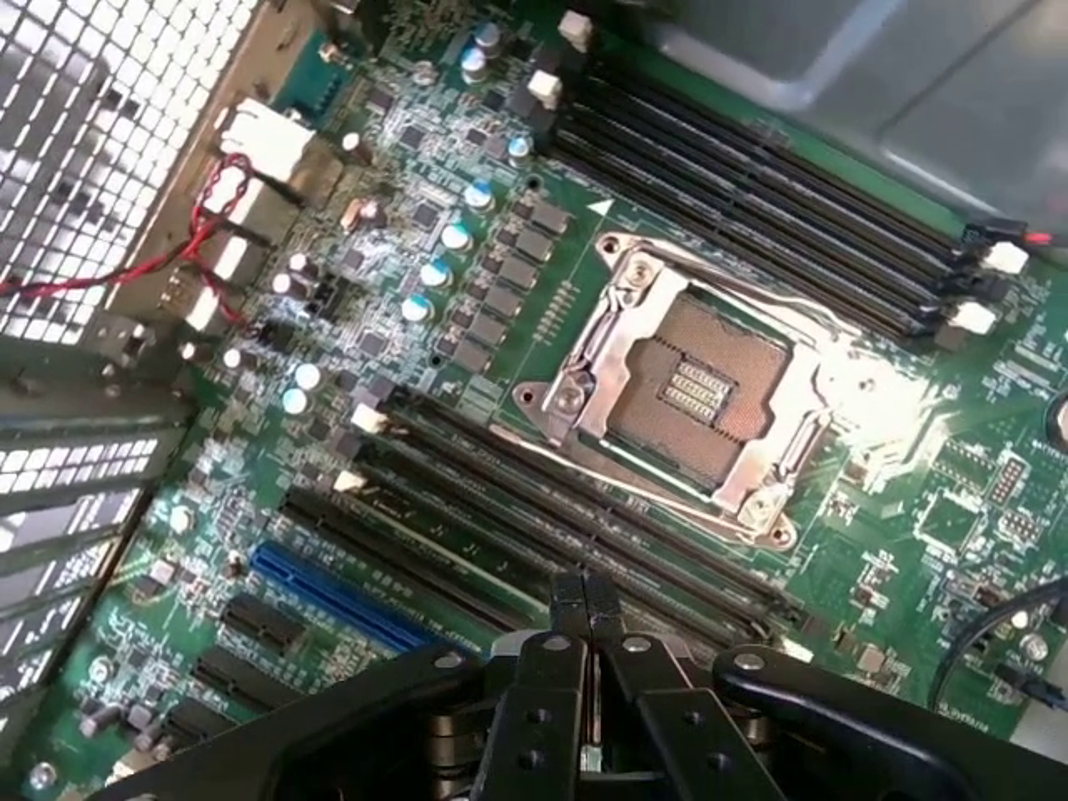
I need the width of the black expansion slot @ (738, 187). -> roughly 4 centimetres
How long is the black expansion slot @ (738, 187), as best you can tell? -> roughly 13 centimetres
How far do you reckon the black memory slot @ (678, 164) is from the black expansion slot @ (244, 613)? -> roughly 20 centimetres
